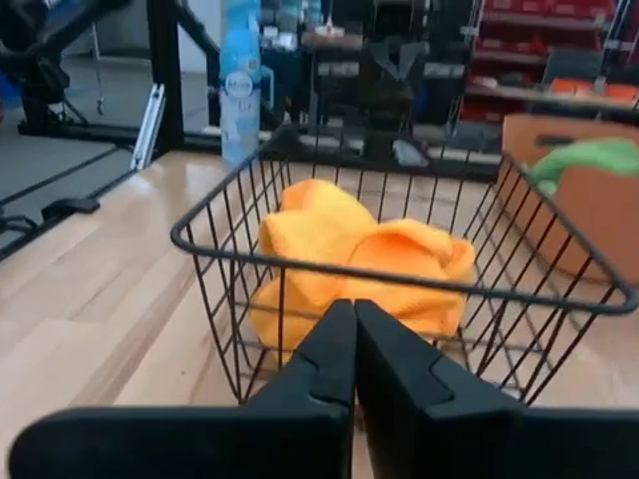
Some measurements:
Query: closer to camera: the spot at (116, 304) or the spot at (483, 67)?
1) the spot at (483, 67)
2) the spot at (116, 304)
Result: 2
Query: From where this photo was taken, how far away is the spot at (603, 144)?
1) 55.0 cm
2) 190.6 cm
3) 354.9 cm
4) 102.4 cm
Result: 1
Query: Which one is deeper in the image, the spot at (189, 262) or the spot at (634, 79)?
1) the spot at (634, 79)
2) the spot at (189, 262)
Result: 1
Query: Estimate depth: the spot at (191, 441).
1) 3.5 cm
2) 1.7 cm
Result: 1
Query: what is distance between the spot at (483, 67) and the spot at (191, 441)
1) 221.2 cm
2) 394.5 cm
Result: 2
